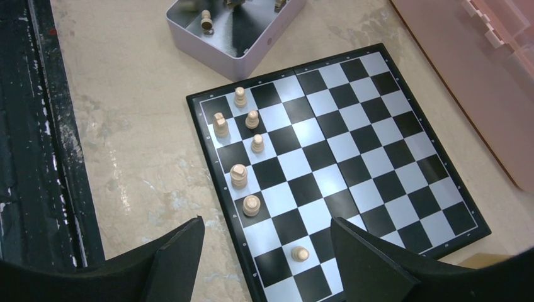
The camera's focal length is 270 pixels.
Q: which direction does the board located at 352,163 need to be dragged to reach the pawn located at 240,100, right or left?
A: Left
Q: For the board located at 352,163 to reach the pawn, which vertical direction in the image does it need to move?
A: Up
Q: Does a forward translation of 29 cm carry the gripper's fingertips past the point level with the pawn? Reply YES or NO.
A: YES
